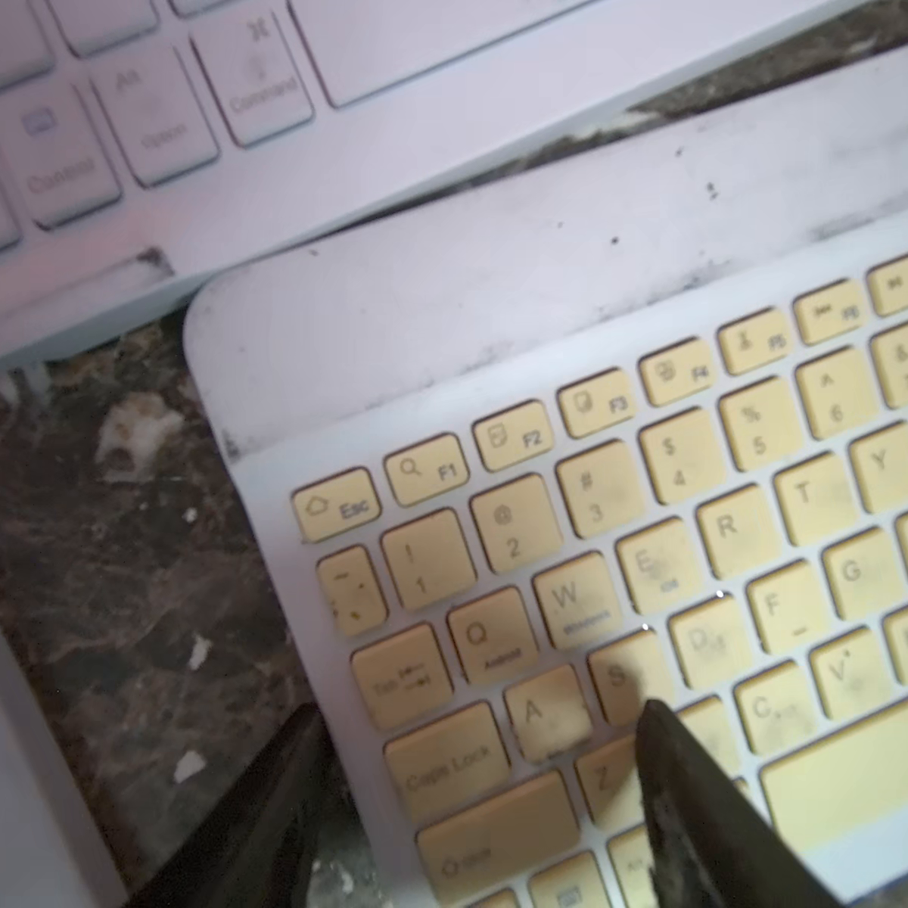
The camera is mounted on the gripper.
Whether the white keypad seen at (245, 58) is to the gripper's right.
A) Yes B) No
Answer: B
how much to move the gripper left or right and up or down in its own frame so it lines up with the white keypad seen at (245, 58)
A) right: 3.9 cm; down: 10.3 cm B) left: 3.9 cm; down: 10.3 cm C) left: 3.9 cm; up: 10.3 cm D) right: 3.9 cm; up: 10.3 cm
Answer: C
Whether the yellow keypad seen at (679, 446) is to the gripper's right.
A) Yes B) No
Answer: A
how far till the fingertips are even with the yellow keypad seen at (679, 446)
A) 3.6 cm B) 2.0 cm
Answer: B
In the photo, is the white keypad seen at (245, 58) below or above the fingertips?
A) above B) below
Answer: A
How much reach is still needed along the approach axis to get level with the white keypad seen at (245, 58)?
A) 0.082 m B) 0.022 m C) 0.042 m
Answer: C
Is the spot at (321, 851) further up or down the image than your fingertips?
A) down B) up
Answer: A
